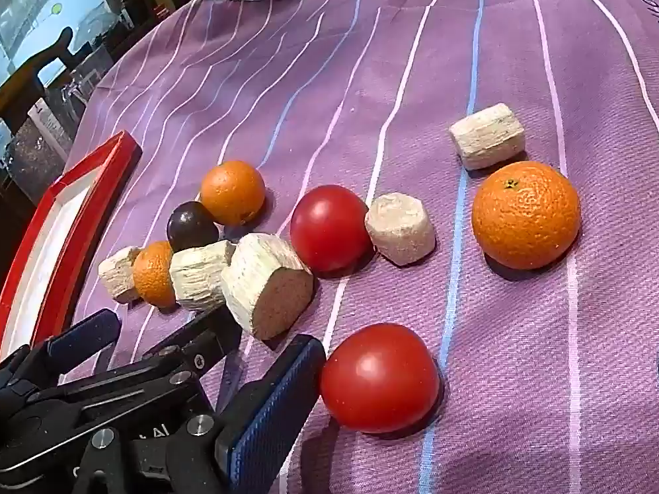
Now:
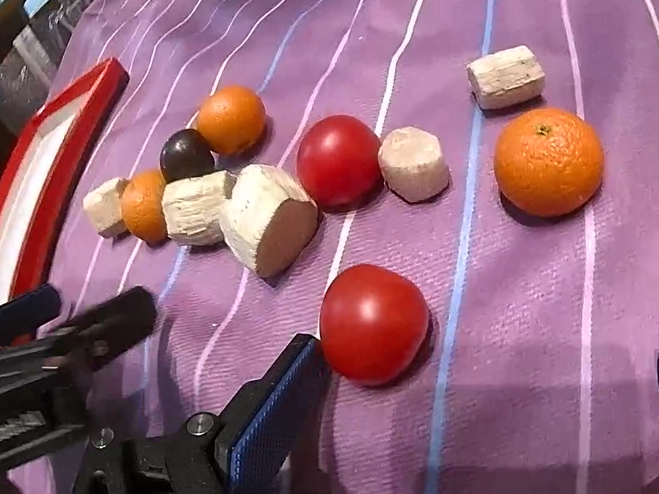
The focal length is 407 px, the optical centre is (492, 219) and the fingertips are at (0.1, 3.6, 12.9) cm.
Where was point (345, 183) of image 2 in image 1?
[336, 250]
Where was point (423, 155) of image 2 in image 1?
[407, 218]
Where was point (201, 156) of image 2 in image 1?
[206, 227]
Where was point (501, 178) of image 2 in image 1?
[478, 235]
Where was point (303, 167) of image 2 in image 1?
[296, 236]
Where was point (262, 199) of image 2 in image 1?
[257, 267]
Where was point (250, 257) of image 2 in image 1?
[247, 322]
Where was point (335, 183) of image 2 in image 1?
[326, 250]
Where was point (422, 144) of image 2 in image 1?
[406, 208]
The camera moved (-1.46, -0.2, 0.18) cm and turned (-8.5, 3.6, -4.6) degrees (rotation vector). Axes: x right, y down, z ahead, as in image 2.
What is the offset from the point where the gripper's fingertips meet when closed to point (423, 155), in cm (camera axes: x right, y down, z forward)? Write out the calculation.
In image 1: (407, 218)
Lens distortion: small
Corrected for the turn = (407, 218) rotated by (8.5, -3.6, 4.6) degrees = (381, 149)
Shift in x = 381 - 423 = -42 px
Pixels from centre = 381 - 492 = -111 px
Depth = (focal length * move right - pixels from centre * move ahead) / shift = (407 * (-1.46) - (-111) * 0.18) / (-42) = (-594.22 - (-19.98)) / (-42) = -574.24 / (-42) = 13.7 cm
Right of the camera = (x - centre x) * depth / focal length = (423 - 492) * 13.7 / 407 = -2.3 cm
Down from the camera = (y - centre y) * depth / focal length = (155 - 219) * 13.7 / 407 = -2.2 cm
Offset = (right, down, depth) - fingertips = (-2.3, -2.2, 13.7) - (0.1, 3.6, 12.9) = (-2.4, -5.8, 0.8) cm
Would the fingertips close on that exact spot? no
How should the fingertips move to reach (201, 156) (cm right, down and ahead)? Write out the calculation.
In image 1: (206, 227)
Lens distortion: large, but it has little effect on this depth
Corrected for the turn = (206, 227) rotated by (8.5, -3.6, 4.6) degrees = (165, 140)
Shift in x = 165 - 201 = -36 px
Pixels from centre = 165 - 492 = -327 px
Depth = (focal length * move right - pixels from centre * move ahead) / shift = (407 * (-1.46) - (-327) * 0.18) / (-36) = (-594.22 - (-58.86)) / (-36) = -535.36 / (-36) = 14.9 cm
Right of the camera ~ -13.2 cm
Down from the camera ~ -2.9 cm
Offset = (right, down, depth) - fingertips = (-13.2, -2.9, 14.9) - (0.1, 3.6, 12.9) = (-13.3, -6.5, 2.0) cm
Would the fingertips close on that exact spot? no
